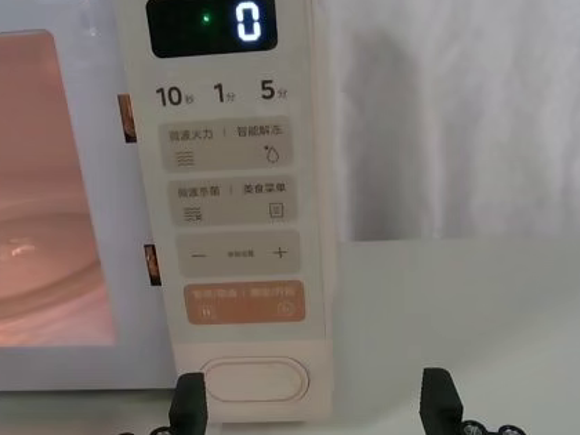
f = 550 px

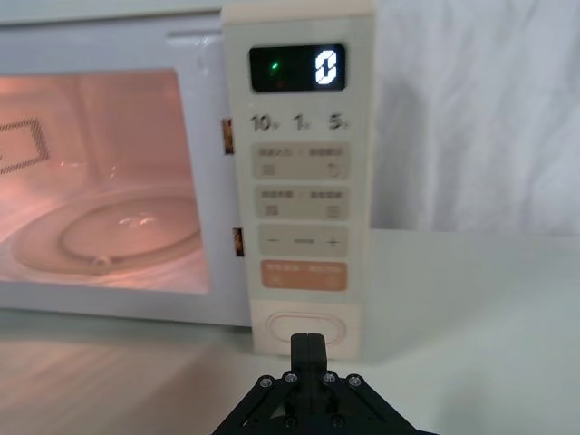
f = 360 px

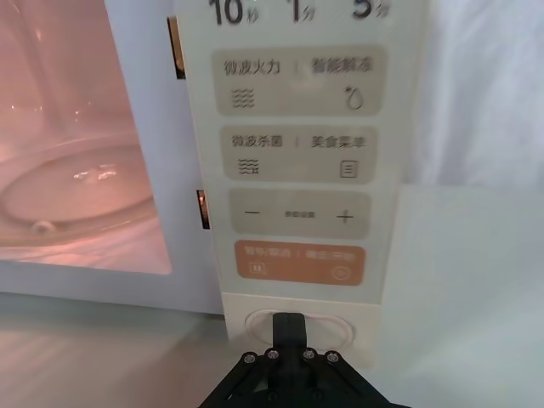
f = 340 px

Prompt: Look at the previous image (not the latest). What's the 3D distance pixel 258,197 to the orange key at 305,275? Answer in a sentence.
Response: The vector from pixel 258,197 to the orange key at 305,275 has a length of 63 millimetres.

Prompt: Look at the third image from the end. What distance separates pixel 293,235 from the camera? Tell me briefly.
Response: Pixel 293,235 sits 254 millimetres from the camera.

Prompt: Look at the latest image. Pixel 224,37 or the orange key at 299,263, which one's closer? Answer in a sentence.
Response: In the comparison between the orange key at 299,263 and pixel 224,37, the closer to the camera is pixel 224,37.

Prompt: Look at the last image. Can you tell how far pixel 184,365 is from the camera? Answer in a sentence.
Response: Relative to the camera, pixel 184,365 sits at a depth of 208 millimetres.

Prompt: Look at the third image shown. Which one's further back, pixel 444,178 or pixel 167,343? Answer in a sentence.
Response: Given pixel 444,178 and pixel 167,343, the farther one from the lens is pixel 444,178.

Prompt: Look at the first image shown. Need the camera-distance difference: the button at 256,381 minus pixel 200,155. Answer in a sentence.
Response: The additional distance from the camera to the button at 256,381, beyond pixel 200,155, is 45 millimetres.

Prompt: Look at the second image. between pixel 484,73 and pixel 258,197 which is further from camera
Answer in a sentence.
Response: From the camera's viewpoint, the farther of pixel 484,73 and pixel 258,197 is pixel 484,73.

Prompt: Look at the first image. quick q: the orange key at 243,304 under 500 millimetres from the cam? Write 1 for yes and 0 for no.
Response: 1

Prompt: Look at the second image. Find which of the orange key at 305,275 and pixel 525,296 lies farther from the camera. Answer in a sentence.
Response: Between the orange key at 305,275 and pixel 525,296, the one lying at greater depth is pixel 525,296.

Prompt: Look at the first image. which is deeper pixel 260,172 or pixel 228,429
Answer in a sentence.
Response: Of pixel 260,172 and pixel 228,429, the one farther from the camera is pixel 228,429.

